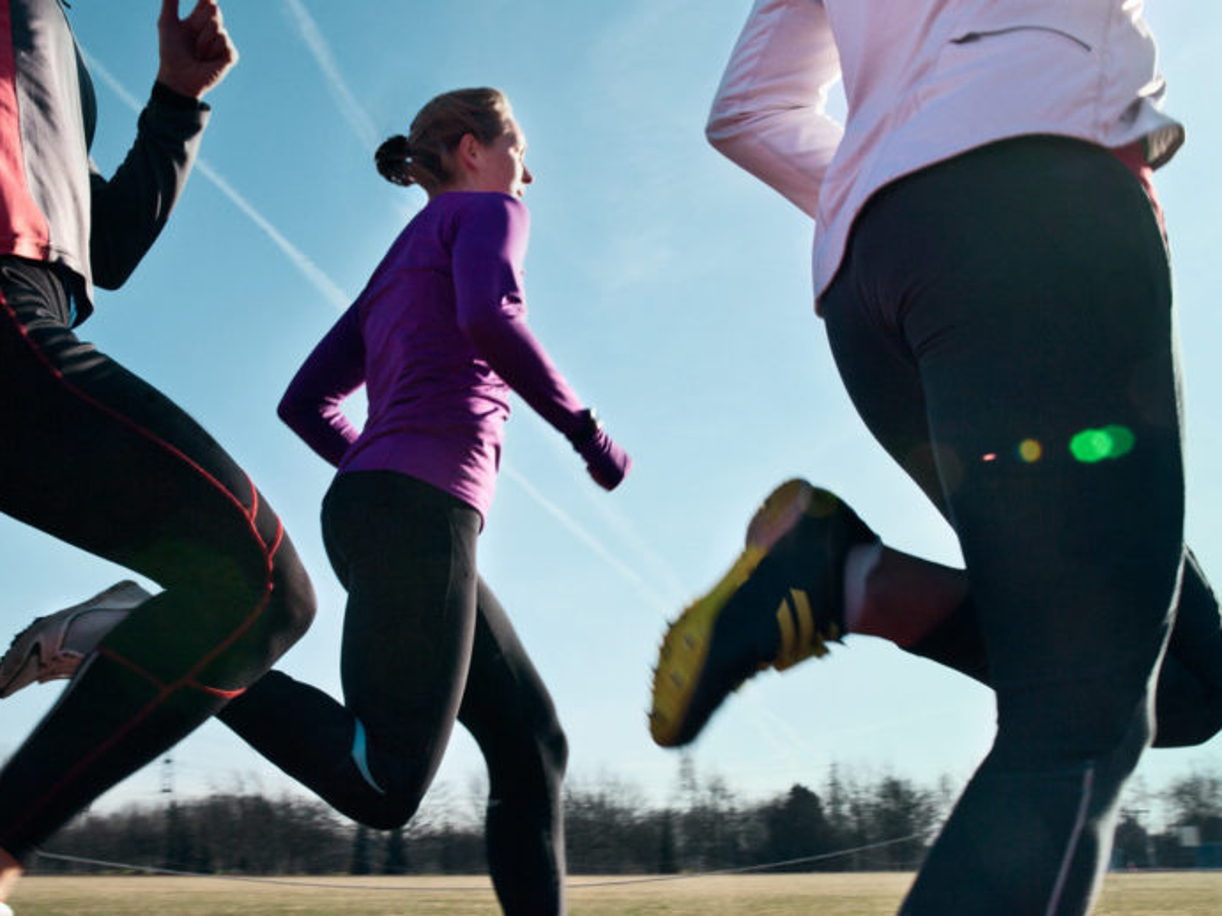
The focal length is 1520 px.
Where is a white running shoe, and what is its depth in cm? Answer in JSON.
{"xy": [62, 639], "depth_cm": 201.8}
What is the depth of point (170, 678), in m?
1.773
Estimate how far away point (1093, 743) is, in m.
1.283
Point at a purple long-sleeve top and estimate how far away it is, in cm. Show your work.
Pixel: (434, 354)
Opposite edges: (381, 465), (506, 197)
Span in pixels = √((506 − 381)² + (465 − 197)²) = 296 px
Real span ≈ 48.4 cm
Distance from the camera = focal length × real span ÷ span in pixels = 1520 × 48.4 ÷ 296 = 248.5 cm
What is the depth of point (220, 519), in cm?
176.0
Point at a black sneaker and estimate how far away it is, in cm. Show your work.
Pixel: (759, 609)
Opposite edges: (653, 740), (844, 504)
Span in pixels = √((844 − 653)² + (740 − 504)²) = 304 px
Real span ≈ 29.0 cm
Distance from the camera = focal length × real span ÷ span in pixels = 1520 × 29.0 ÷ 304 = 145.0 cm
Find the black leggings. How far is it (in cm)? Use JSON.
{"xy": [418, 702], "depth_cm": 221.3}
